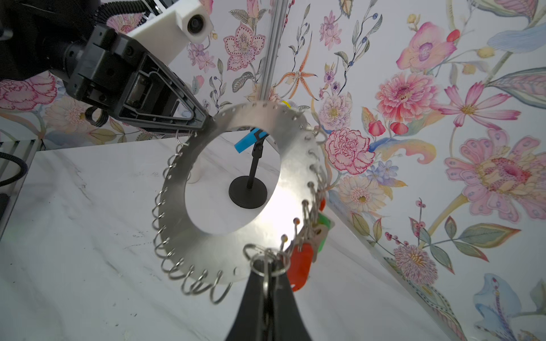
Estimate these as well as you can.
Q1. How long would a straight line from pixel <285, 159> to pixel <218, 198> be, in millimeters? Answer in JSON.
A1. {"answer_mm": 419}

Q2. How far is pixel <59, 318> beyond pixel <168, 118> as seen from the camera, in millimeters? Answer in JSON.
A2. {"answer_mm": 108}

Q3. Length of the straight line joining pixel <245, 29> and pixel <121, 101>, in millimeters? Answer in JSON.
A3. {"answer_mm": 645}

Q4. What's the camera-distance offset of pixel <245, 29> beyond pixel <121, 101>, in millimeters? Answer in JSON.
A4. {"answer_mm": 508}

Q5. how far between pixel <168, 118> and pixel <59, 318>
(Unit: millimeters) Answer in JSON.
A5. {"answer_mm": 360}

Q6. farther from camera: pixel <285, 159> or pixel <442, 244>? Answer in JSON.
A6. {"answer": "pixel <442, 244>"}

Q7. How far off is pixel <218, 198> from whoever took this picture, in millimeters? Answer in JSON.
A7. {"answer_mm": 534}

